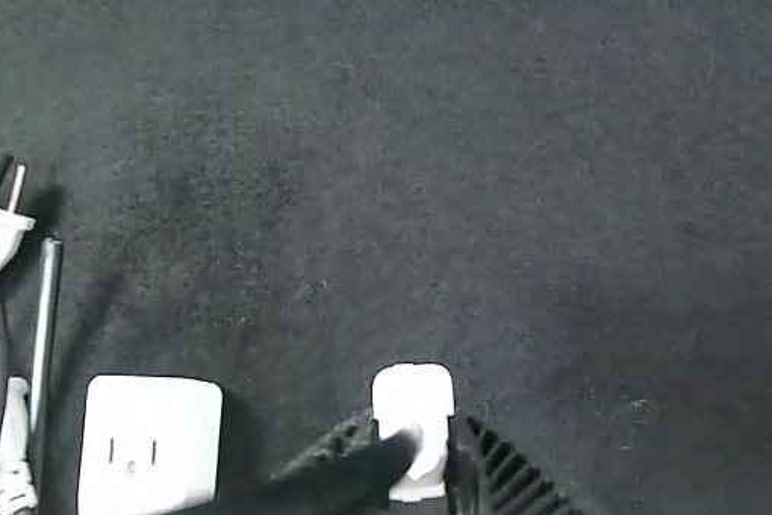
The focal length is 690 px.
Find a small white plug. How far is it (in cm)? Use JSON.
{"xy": [410, 418], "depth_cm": 12.5}
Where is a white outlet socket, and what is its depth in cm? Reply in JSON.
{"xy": [149, 450], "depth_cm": 17.7}
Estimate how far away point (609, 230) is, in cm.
19.0
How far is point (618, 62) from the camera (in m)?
0.197
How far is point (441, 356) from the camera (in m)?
0.191
